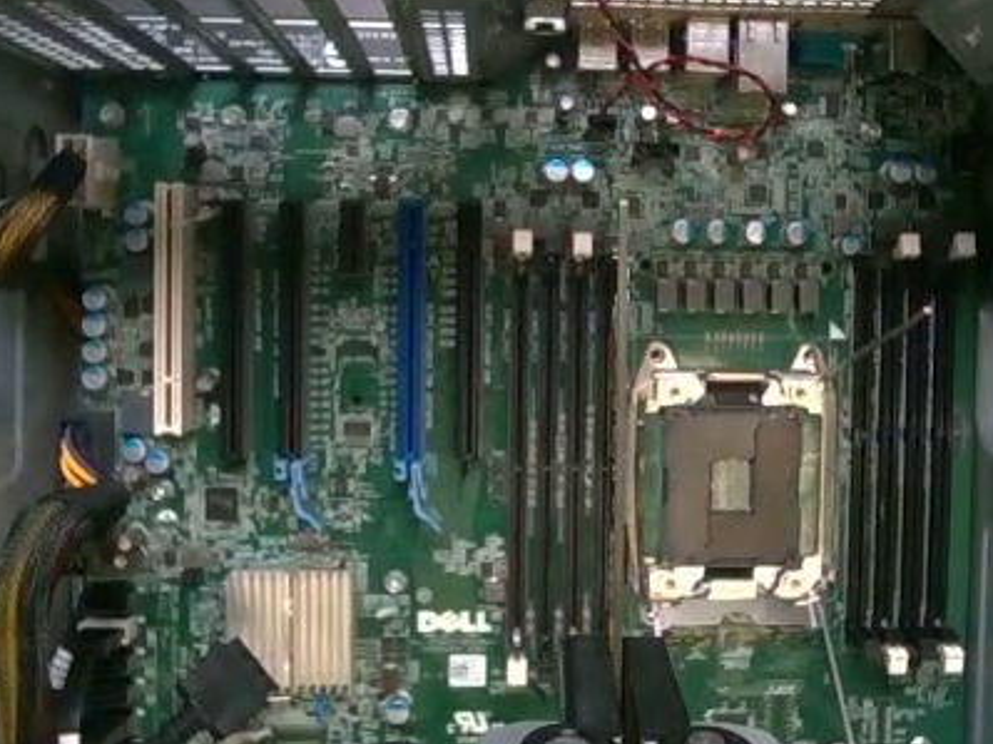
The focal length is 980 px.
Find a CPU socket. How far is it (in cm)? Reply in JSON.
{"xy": [735, 444], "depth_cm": 35.7}
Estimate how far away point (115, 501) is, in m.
0.289
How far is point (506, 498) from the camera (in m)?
0.353
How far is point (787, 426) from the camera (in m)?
0.358
